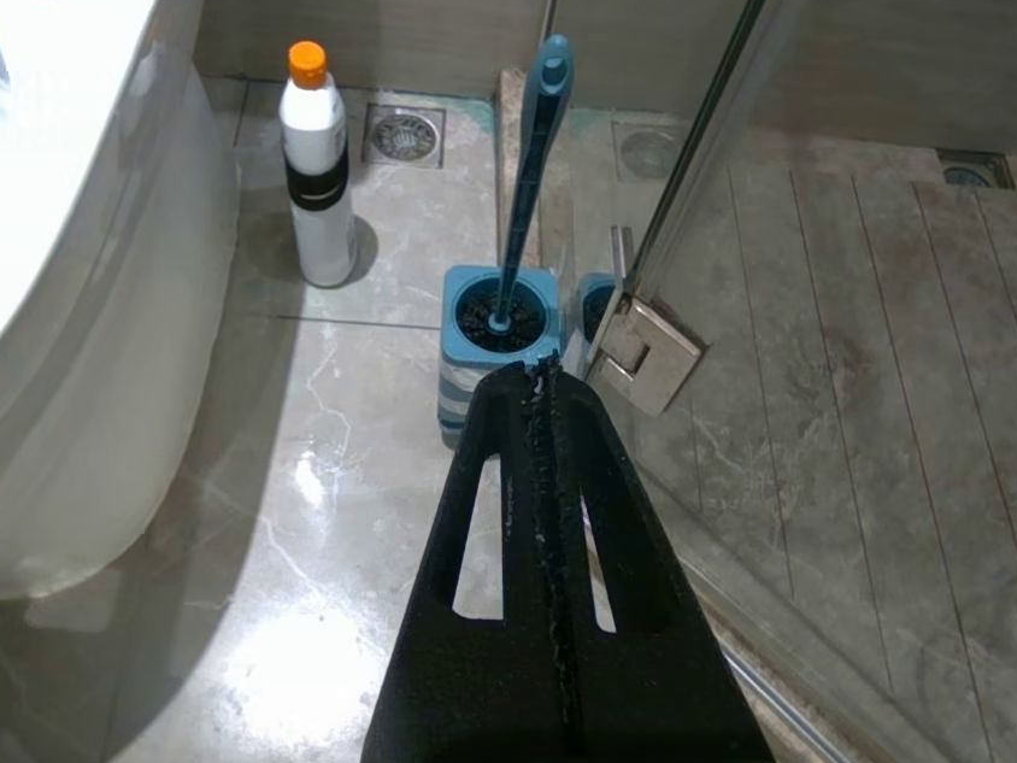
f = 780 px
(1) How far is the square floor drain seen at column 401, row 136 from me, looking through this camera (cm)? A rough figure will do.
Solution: 94 cm
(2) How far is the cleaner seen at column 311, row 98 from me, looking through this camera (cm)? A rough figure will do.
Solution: 65 cm
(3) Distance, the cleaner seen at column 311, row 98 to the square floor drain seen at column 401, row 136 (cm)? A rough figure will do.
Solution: 31 cm
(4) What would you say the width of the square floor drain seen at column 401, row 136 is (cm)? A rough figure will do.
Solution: 9 cm
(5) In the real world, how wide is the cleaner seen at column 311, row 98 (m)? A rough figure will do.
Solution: 0.06 m
